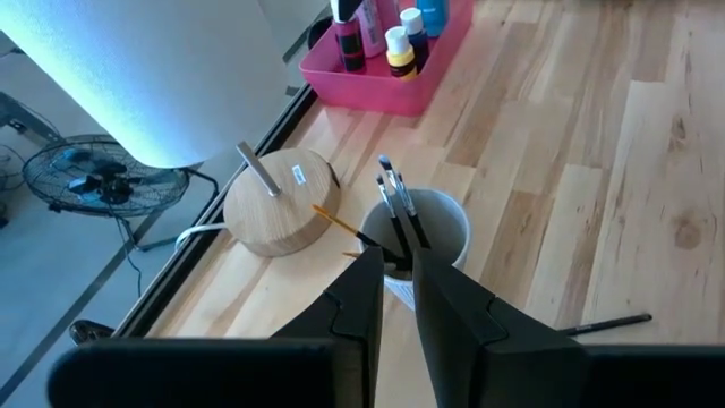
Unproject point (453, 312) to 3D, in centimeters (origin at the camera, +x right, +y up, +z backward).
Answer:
(1.7, -2.0, -6.9)

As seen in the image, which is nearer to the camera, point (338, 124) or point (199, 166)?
point (338, 124)

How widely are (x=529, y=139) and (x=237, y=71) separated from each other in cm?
32.9

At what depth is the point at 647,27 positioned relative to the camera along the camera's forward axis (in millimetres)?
478

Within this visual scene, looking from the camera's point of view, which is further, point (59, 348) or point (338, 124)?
point (59, 348)

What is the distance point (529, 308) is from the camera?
1.057 feet

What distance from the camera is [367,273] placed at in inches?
3.38

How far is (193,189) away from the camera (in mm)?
1877

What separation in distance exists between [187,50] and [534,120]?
379 millimetres

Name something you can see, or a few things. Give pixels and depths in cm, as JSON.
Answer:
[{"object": "brush cup", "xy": [436, 230], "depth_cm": 30.6}]

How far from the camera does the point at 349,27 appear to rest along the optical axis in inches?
18.93

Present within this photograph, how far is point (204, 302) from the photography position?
0.415 meters

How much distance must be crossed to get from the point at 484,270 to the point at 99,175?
5.360 ft

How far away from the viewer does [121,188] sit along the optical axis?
1.525m

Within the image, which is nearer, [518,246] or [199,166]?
[518,246]

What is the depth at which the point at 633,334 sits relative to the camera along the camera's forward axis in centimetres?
29.0

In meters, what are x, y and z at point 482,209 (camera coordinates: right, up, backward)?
(0.125, -0.002, -0.390)

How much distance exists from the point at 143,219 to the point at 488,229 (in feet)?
6.354
